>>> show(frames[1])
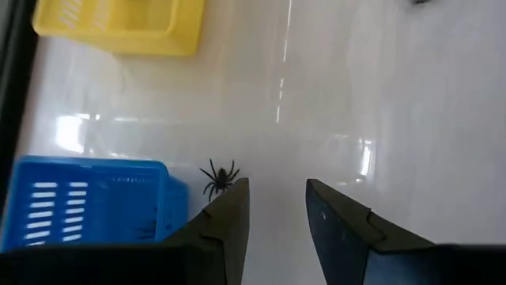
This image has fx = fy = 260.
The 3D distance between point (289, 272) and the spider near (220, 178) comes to 9 cm.
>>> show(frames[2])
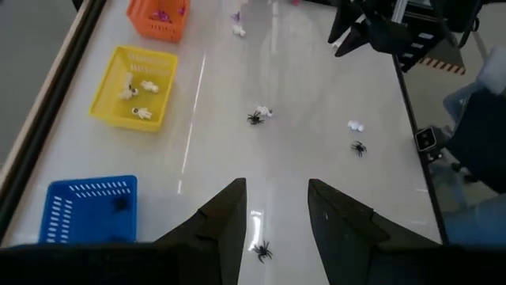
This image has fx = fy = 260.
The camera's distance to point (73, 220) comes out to 38 cm.
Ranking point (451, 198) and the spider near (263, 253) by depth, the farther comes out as point (451, 198).
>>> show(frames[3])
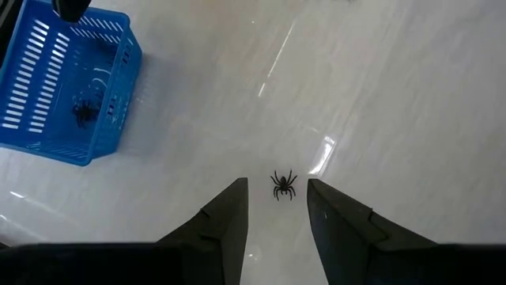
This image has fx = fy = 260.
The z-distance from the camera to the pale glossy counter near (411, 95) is 28 cm.
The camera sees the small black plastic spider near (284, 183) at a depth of 28 cm.
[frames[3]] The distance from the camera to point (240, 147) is 29 cm.
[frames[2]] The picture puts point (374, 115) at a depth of 58 cm.
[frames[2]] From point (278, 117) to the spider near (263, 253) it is 26 cm.
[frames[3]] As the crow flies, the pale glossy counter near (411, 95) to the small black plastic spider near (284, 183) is 17 cm.
